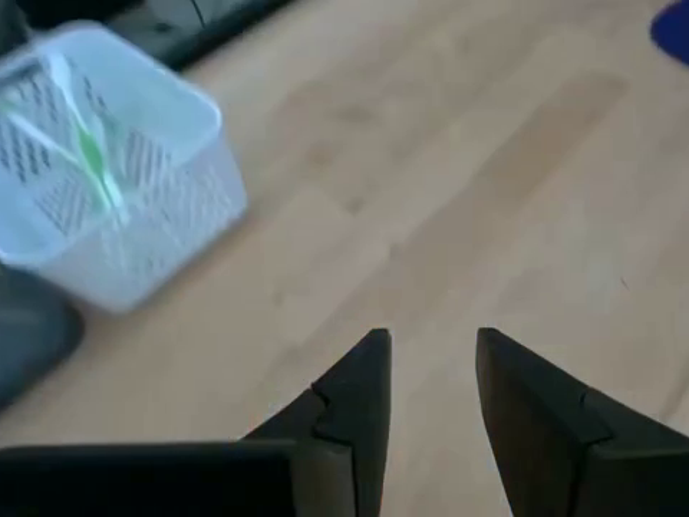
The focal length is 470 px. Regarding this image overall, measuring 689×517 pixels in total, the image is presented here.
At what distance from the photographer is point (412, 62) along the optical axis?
0.43 meters

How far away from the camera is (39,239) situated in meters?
0.36

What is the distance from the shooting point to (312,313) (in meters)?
0.31

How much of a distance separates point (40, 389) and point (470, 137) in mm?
354

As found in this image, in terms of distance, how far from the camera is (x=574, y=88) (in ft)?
1.24

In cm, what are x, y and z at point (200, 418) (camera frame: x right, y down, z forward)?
(-8.7, 9.7, 28.8)

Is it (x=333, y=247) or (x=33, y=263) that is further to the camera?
(x=333, y=247)

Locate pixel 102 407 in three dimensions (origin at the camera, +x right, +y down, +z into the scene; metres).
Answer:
(-0.151, 0.093, 0.303)

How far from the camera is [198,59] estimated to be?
0.48 metres

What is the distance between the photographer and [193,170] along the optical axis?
29.6cm

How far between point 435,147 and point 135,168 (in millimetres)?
251

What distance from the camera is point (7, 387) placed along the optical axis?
301 mm

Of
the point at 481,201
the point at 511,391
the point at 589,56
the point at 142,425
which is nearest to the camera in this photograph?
the point at 511,391

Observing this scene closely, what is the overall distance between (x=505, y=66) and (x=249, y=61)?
246 mm

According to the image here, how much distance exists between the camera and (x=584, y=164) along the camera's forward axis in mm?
336

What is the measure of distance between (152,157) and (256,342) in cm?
20.4

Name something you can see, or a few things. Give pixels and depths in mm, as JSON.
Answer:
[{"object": "green brush", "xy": [88, 144], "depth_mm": 408}]
